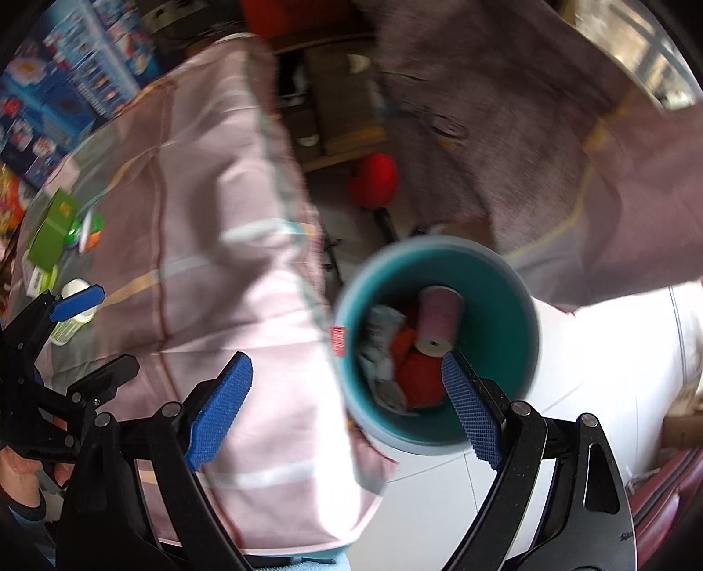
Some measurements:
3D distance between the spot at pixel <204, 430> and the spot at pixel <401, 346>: 13.1 in.
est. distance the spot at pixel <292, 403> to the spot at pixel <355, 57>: 22.5 in.
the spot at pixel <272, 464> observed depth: 6.6 in.
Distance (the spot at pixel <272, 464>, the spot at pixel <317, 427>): 1.9 in.
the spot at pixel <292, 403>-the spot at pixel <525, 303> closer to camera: The spot at pixel <292, 403>.
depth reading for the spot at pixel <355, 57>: 15.4 in.
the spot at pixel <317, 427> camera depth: 7.2 in.
